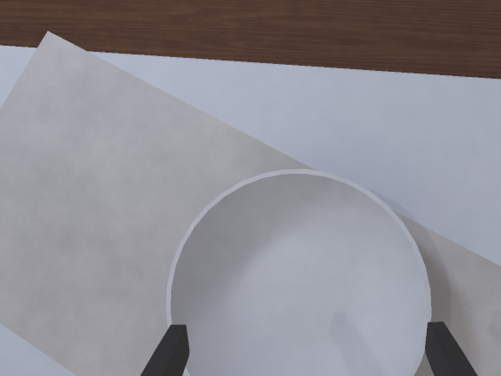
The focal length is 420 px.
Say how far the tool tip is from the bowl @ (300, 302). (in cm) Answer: 11.9 cm
